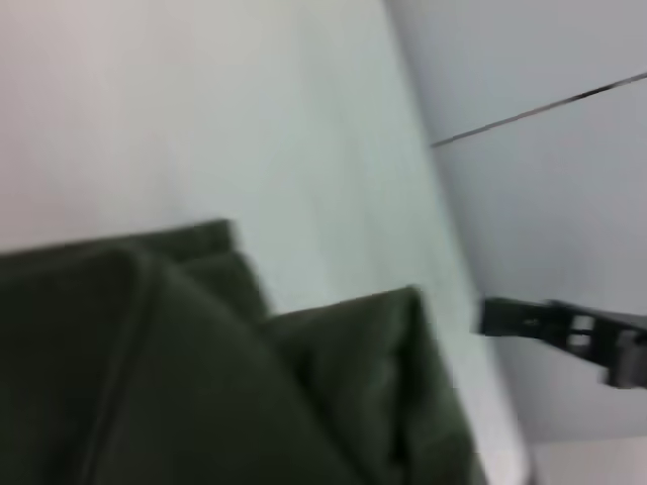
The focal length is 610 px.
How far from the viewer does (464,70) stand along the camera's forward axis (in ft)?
2.290

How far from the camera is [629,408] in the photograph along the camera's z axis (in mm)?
684

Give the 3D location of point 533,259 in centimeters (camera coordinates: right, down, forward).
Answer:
(24.5, 1.4, 69.9)

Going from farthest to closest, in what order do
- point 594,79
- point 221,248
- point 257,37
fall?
1. point 594,79
2. point 257,37
3. point 221,248

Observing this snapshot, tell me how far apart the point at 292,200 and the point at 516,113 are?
1.160 ft

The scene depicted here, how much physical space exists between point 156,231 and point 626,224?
52.4 cm

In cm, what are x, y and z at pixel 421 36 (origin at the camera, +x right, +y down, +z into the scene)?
(12.1, -24.3, 71.5)

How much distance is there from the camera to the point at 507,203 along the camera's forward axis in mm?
701

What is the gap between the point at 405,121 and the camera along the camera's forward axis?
0.700 meters

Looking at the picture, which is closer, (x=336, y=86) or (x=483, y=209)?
(x=336, y=86)

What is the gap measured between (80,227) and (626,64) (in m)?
0.569

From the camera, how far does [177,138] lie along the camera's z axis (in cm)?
35.0

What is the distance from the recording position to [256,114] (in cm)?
42.9

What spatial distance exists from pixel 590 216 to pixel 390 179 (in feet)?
0.739

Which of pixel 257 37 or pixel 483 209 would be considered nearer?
pixel 257 37

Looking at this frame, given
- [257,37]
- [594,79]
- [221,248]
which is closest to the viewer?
[221,248]

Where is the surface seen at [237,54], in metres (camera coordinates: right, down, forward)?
(-0.054, -0.133, 0.427)

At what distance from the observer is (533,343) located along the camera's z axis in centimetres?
72.6

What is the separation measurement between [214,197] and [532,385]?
520 millimetres

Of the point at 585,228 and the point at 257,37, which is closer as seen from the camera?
the point at 257,37

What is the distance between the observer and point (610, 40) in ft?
2.058

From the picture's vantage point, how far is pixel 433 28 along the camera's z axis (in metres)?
0.707

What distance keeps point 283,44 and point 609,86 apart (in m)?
0.354
